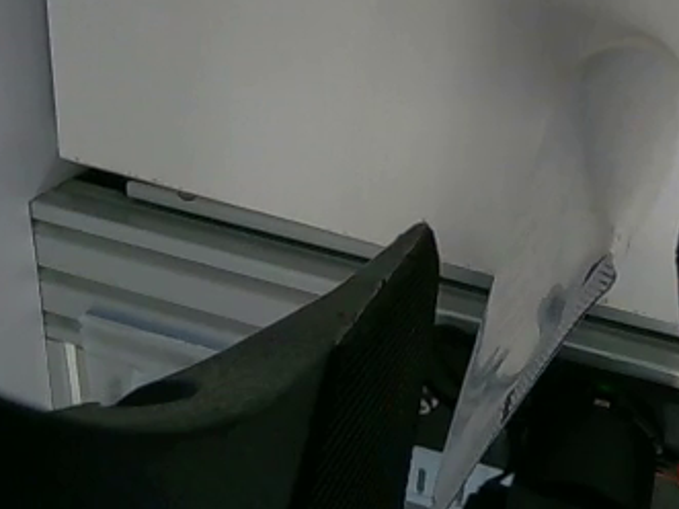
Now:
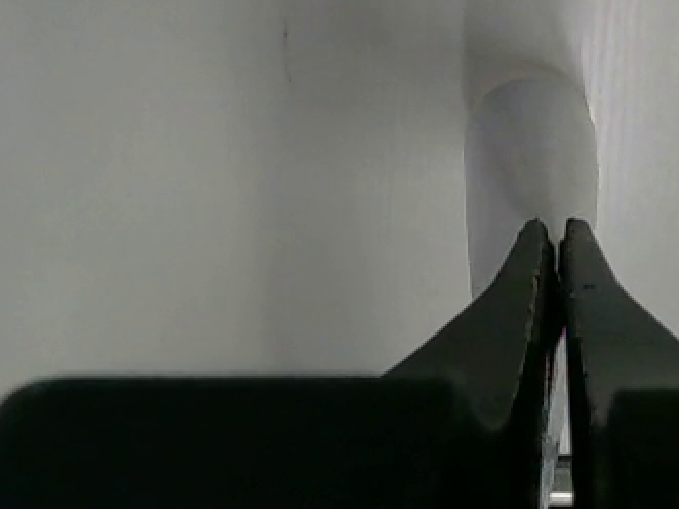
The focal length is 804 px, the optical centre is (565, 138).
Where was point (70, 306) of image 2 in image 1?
[339, 102]
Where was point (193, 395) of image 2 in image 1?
on the gripper
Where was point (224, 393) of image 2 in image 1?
on the gripper
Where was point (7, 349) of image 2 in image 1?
[274, 134]
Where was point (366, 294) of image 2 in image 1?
[625, 144]
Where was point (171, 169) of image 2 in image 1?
out of view
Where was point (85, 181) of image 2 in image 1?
out of view
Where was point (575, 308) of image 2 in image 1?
on the gripper
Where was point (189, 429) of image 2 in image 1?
on the gripper
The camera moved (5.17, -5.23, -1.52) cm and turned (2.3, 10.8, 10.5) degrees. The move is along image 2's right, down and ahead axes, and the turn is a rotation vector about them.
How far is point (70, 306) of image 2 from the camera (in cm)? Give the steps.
Same point in image 1: (339, 102)
Lens distortion: small
With the camera's turn undone = (339, 102) rotated by (-2.3, -10.8, -10.5) degrees = (165, 192)
Shift in y = 192 - 306 = -114 px
Pixels from centre = 192 - 138 = 54 px
Depth = (focal length · move down - pixels from centre · move ahead) / shift = (804 · (-5.23) - 54 · (-1.52)) / (-114) = (-4204.92 - (-82.08)) / (-114) = -4122.84 / (-114) = 36.2 cm
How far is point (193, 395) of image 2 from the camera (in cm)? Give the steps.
Same point in image 1: it moves with the camera, so can't triangulate
Depth by eye ≈ 3.4 cm
